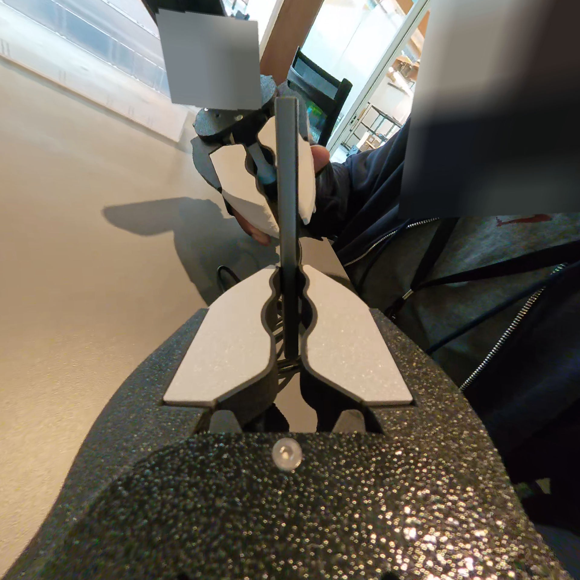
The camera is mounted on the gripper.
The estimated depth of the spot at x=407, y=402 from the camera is 2.5 in.
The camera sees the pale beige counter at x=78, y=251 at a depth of 6.8 in.
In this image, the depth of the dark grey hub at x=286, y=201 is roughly 4.3 in.
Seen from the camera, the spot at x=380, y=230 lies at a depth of 13.7 in.
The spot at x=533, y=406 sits 7.7 in from the camera.
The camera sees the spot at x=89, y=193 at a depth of 8.3 in.
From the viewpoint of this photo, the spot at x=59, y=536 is 1.6 in away.
